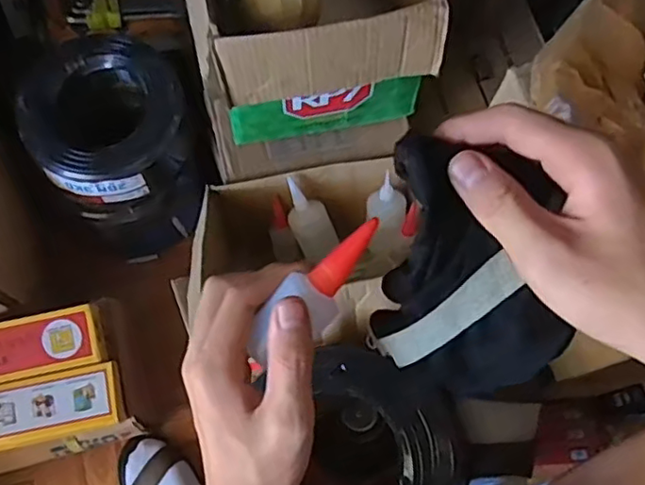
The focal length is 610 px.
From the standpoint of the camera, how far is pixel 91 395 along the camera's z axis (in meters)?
0.72

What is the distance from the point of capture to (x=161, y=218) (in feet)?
2.92

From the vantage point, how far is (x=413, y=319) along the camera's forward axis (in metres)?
0.31

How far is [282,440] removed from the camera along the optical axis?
11.43 inches

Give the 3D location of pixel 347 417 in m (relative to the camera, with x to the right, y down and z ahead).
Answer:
(0.029, 0.216, 0.722)

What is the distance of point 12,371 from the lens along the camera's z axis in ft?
2.39

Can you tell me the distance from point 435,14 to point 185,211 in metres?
0.47

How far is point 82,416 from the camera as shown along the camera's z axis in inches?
27.89

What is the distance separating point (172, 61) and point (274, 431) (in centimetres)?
66.9

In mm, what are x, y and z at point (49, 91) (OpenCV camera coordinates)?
(-373, -197, 845)

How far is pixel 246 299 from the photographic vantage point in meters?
0.31

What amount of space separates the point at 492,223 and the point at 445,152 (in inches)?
1.55

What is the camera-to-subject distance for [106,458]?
2.745 feet

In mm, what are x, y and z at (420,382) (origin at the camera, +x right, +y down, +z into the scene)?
(93, 139, 585)

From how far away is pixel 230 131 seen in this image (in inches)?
29.71

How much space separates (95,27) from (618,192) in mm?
876

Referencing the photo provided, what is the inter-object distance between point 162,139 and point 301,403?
607 millimetres
